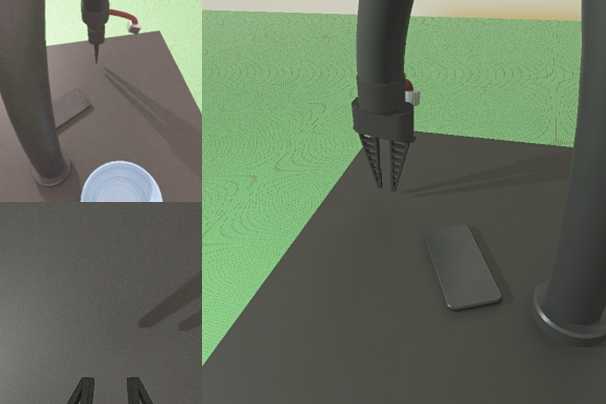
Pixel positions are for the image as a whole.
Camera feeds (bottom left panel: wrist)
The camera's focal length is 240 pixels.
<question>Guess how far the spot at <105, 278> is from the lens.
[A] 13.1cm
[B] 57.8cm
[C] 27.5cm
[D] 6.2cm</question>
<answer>[A]</answer>
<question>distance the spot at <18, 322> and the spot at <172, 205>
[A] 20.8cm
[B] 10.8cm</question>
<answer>[B]</answer>
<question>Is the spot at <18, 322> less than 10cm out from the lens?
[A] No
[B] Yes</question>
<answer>[A]</answer>
